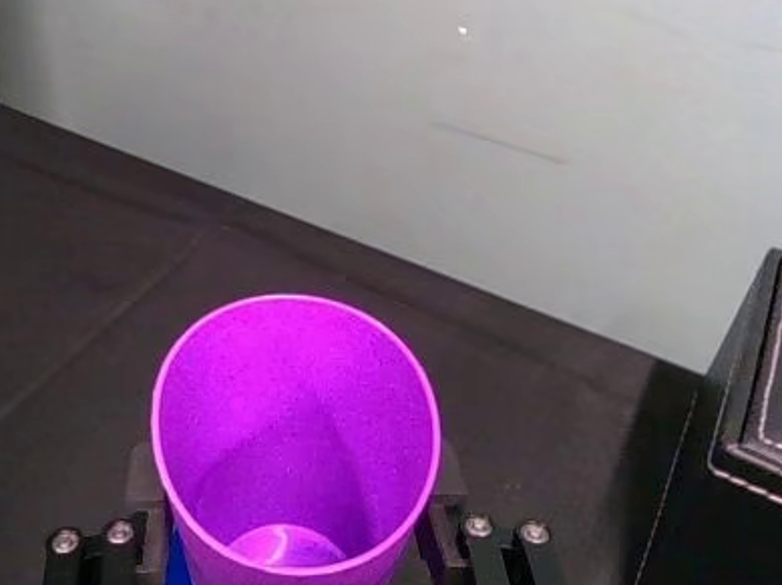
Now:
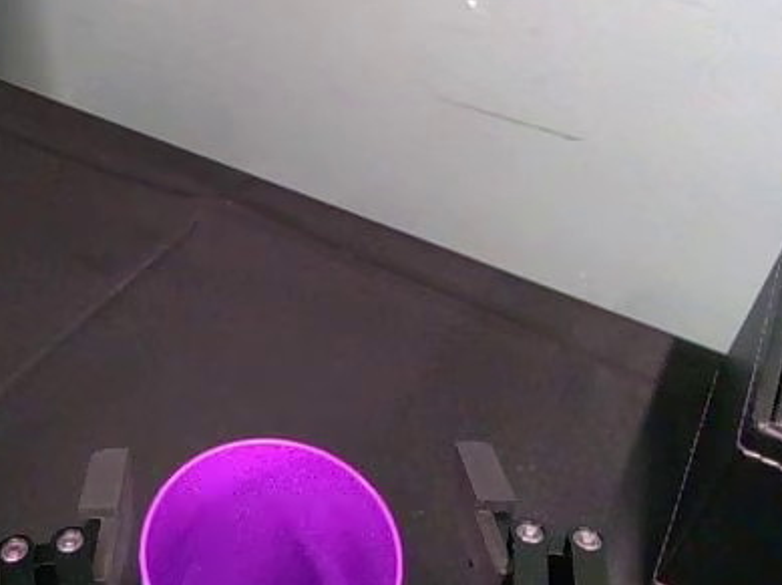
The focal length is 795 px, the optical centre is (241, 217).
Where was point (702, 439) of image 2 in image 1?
[680, 458]
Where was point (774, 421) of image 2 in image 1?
[742, 442]
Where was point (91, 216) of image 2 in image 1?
[93, 240]
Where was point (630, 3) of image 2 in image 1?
[615, 32]
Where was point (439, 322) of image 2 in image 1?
[430, 344]
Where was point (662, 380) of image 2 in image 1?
[643, 402]
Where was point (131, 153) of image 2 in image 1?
[132, 178]
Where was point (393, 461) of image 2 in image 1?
hidden
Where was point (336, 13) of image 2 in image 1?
[331, 38]
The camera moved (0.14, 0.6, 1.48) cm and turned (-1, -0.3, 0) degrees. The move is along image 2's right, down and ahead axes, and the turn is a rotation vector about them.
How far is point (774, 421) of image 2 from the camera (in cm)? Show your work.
In image 1: (742, 442)
Lens distortion: too large to triangulate
Estimated depth ≈ 22.4 cm
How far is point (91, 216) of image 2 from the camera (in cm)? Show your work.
In image 1: (93, 240)
Lens distortion: small
Without the rotation = (93, 240) rotated by (1, 0.3, 0) degrees = (97, 226)
Parallax in y = 226 − 216 = 10 px
Pixels from centre = 226 − 217 = 9 px
Depth = (focal length × move down − pixels from centre × move ahead) / parallax = (795 × 0.6 − 9 × 1.48) / 10 = (477 − 13.32) / 10 = 463.68 / 10 = 46.4 cm
